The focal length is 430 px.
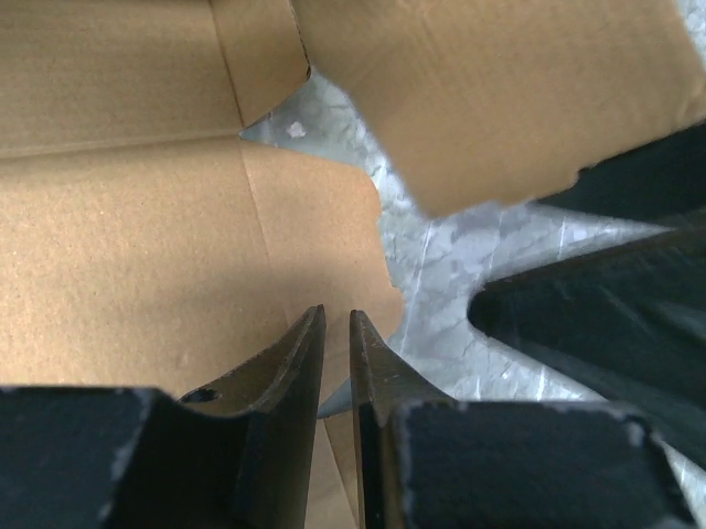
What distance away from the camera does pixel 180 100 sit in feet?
0.444

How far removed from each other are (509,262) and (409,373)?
0.404 feet

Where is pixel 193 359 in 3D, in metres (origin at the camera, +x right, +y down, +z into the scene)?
(-0.050, 0.029, 0.135)

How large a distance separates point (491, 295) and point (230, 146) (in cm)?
10.0

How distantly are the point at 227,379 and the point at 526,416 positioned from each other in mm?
65

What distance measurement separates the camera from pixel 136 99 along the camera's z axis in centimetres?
13.0

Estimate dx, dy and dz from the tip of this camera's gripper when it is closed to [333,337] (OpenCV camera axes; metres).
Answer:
(0.000, 0.008, 0.006)

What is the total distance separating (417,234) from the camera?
17.5 centimetres

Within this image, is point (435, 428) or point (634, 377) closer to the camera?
point (435, 428)

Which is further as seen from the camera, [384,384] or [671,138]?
[671,138]

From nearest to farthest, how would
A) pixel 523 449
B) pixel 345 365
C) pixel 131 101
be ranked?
pixel 523 449 < pixel 131 101 < pixel 345 365

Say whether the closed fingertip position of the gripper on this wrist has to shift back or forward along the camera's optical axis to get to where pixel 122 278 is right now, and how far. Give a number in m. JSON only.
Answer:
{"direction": "back", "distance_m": 0.022}

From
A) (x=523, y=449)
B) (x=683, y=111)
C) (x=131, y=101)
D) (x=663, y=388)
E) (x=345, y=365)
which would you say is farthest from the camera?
(x=345, y=365)

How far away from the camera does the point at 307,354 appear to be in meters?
0.107

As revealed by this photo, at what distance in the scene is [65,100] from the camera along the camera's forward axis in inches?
4.80

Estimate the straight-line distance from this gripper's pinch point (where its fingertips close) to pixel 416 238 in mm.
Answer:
50

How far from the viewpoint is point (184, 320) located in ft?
0.441

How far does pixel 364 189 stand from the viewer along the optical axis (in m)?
0.164

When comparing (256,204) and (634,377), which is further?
(256,204)

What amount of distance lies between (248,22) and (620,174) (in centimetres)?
12.2

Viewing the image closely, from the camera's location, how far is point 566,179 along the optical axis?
4.90 inches

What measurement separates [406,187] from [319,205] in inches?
1.52

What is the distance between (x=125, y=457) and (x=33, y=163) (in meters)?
0.121

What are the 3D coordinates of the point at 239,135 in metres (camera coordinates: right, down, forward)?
(-0.038, -0.045, 0.145)

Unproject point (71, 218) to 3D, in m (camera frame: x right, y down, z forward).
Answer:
(-0.080, -0.014, 0.122)

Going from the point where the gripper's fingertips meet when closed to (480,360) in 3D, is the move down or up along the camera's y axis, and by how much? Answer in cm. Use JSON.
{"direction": "down", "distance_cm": 2.3}

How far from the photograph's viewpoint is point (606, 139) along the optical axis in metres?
0.109
